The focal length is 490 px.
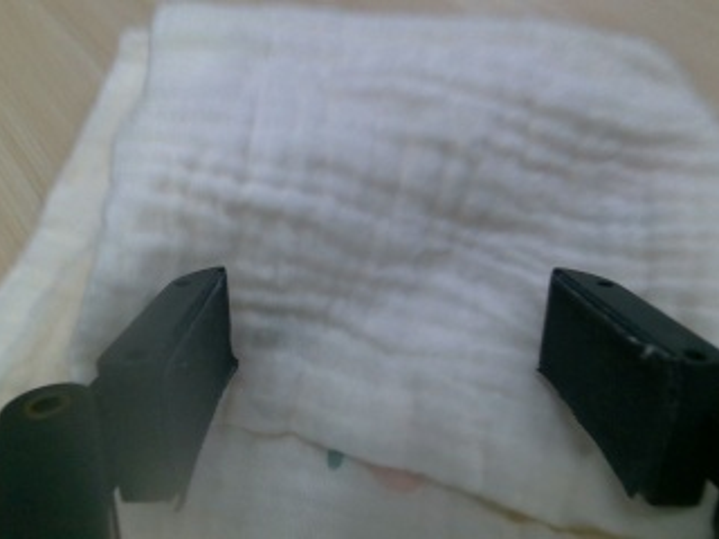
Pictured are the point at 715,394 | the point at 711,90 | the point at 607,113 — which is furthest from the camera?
the point at 711,90

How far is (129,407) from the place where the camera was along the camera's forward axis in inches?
2.53

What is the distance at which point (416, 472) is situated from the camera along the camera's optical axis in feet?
0.339

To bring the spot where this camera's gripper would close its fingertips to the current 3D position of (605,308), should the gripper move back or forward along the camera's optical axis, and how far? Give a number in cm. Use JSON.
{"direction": "back", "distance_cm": 3.3}

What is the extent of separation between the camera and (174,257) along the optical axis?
0.107 m

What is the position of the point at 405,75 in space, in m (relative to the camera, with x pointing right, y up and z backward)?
(0.012, 0.049, -0.124)

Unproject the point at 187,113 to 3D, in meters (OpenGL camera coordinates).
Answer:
(-0.046, 0.042, -0.129)

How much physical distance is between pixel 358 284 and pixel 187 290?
1.33 inches

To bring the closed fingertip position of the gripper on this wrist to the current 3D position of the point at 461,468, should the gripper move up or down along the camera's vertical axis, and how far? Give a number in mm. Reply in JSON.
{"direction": "down", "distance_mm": 35}

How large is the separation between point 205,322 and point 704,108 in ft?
0.475

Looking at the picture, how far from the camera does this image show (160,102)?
134mm

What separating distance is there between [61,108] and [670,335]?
176mm

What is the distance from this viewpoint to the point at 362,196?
107 mm

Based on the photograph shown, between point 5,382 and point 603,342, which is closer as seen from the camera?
point 603,342

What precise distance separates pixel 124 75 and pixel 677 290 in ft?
0.550

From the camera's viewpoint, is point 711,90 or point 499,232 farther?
point 711,90

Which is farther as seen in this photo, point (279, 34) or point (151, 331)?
point (279, 34)

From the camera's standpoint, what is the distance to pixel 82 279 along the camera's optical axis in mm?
113

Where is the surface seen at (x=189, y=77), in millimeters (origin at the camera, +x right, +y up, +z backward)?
(-48, 55, -137)

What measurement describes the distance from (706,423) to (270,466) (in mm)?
79

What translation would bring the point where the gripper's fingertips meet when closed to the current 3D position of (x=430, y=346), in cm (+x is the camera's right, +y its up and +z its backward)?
(1.1, -1.2, -0.2)

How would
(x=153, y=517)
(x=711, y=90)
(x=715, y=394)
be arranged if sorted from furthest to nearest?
(x=711, y=90) → (x=153, y=517) → (x=715, y=394)

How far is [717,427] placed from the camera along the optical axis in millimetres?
67

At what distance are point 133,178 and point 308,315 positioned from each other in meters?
0.059

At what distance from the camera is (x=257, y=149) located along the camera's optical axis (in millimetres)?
116

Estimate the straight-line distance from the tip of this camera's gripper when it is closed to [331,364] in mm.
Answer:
20

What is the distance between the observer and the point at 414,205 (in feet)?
0.347
